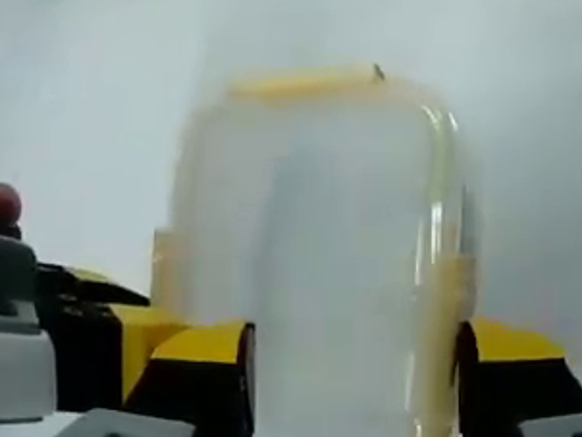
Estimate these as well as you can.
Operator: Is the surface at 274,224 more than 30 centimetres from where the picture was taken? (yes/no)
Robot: No.
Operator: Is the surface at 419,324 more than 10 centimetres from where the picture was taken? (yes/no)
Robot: Yes.
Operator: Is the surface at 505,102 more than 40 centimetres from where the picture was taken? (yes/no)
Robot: No.
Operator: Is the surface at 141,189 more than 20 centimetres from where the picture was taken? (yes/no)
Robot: Yes.
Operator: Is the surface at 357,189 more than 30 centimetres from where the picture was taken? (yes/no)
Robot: No.
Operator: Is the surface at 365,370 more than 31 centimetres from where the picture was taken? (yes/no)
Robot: No.
